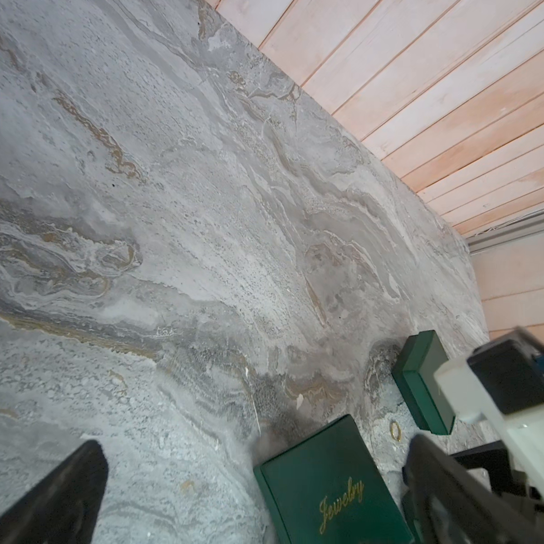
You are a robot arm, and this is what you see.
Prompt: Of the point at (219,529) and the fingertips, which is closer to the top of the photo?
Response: the fingertips

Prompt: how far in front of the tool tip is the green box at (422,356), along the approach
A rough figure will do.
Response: 22 centimeters

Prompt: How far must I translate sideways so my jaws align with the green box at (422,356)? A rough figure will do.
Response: right 20 centimeters

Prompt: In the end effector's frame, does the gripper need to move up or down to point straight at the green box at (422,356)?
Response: down

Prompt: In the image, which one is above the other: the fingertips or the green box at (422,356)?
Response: the green box at (422,356)

